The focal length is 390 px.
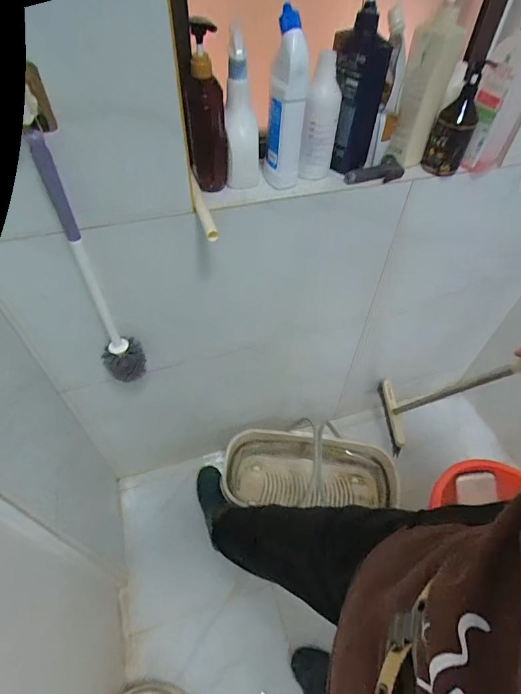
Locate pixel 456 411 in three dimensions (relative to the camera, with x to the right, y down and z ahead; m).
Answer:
(0.732, 0.242, 1.453)

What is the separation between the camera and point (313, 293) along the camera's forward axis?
3.577ft

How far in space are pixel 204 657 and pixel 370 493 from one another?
665 mm

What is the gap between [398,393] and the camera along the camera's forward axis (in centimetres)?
144.3

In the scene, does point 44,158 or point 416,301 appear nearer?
point 44,158

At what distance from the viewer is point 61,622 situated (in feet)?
3.359

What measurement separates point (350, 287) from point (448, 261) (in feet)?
0.917

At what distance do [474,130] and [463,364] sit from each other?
85.7cm

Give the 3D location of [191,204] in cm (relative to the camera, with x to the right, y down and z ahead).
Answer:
(-11.7, -24.1, 66.2)

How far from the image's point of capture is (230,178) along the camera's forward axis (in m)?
0.700

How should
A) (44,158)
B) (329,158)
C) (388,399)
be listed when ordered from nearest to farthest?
1. (44,158)
2. (329,158)
3. (388,399)

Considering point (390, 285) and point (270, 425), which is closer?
point (390, 285)

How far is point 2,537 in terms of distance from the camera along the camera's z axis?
1.011m

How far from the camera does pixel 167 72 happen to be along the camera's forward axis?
49.5cm

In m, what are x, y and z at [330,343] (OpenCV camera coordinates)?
(0.229, -0.012, 1.268)

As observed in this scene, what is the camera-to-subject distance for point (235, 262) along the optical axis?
0.978 m

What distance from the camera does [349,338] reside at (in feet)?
4.139

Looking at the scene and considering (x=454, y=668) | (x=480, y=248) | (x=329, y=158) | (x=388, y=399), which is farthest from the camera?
(x=388, y=399)

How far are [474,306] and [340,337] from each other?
0.430 m

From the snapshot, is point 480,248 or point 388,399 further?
point 388,399

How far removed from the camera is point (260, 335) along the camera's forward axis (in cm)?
122.7

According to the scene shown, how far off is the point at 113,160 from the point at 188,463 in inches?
41.98

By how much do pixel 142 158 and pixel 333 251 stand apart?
501 millimetres
